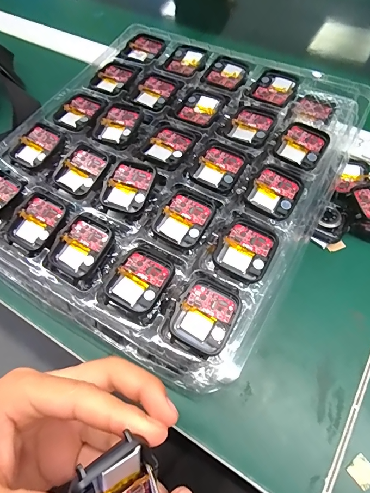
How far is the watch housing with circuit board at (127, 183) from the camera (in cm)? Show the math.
Edge pixels: (137, 163), (116, 210)
Physical span ≈ 4.0 cm
Span in the image = sqrt((137 - 116)^2 + (210 - 163)^2) = 51 px
Focal length ≈ 320 px
Depth = focal length * physical span / span in the image = 320 * 4.0 / 51 = 25.1 cm
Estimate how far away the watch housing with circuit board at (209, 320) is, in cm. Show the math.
Edge pixels: (221, 284), (189, 347)
Physical span ≈ 4.6 cm
Span in the image = sqrt((221 - 189)^2 + (347 - 284)^2) = 71 px
Depth = focal length * physical span / span in the image = 320 * 4.6 / 71 = 20.7 cm
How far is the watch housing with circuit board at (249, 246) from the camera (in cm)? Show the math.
Edge pixels: (256, 223), (230, 276)
Physical span ≈ 4.2 cm
Span in the image = sqrt((256 - 230)^2 + (276 - 223)^2) = 59 px
Depth = focal length * physical span / span in the image = 320 * 4.2 / 59 = 22.8 cm
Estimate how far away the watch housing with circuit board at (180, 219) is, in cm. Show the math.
Edge pixels: (195, 195), (170, 242)
Physical span ≈ 4.0 cm
Span in the image = sqrt((195 - 170)^2 + (242 - 195)^2) = 53 px
Depth = focal length * physical span / span in the image = 320 * 4.0 / 53 = 24.2 cm
